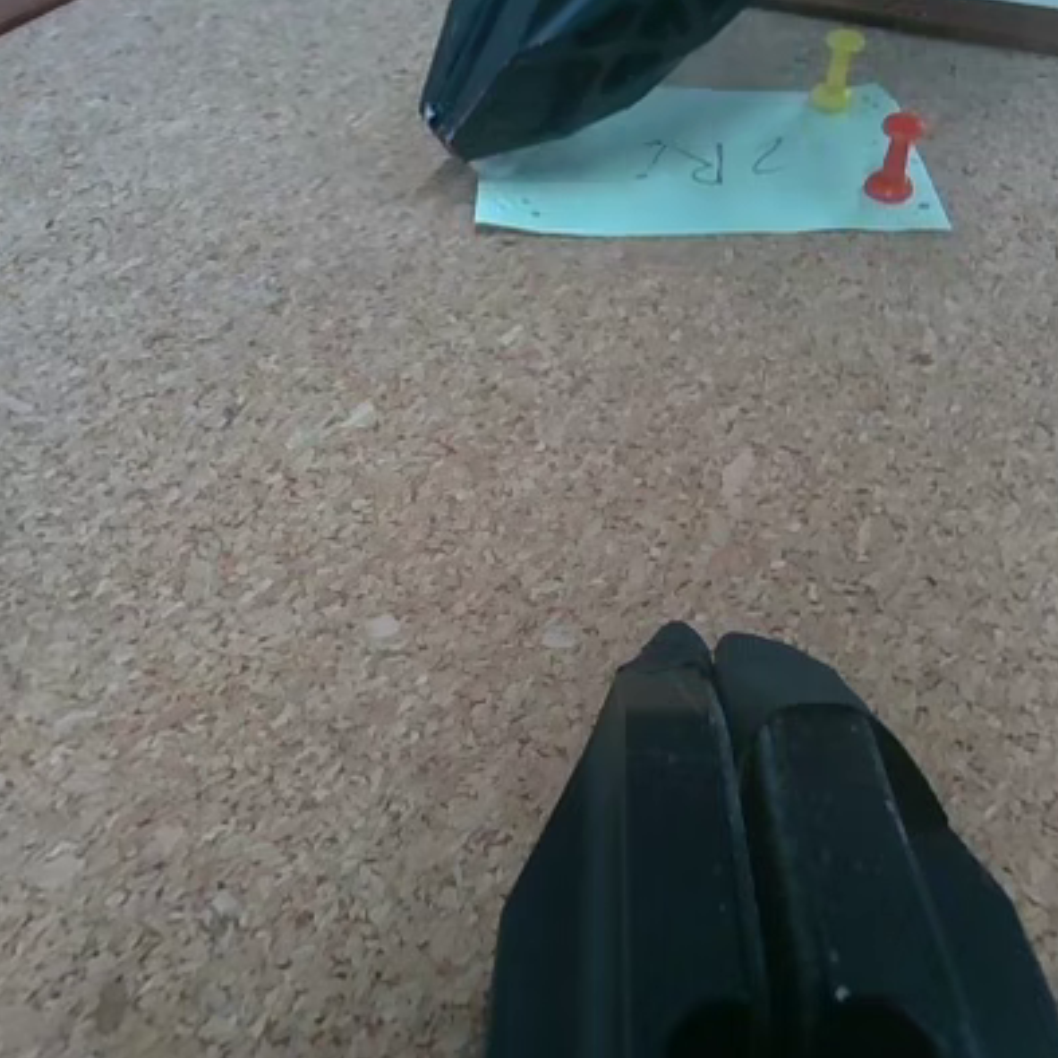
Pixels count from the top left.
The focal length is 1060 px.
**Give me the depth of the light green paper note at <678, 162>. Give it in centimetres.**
The light green paper note at <678, 162> is at a depth of 18.1 centimeters.

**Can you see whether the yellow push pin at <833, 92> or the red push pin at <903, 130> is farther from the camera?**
Between the yellow push pin at <833, 92> and the red push pin at <903, 130>, the one lying at greater depth is the yellow push pin.

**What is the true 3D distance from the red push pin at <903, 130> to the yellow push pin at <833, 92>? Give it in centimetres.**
The actual distance between the red push pin at <903, 130> and the yellow push pin at <833, 92> is close to 3.2 centimeters.

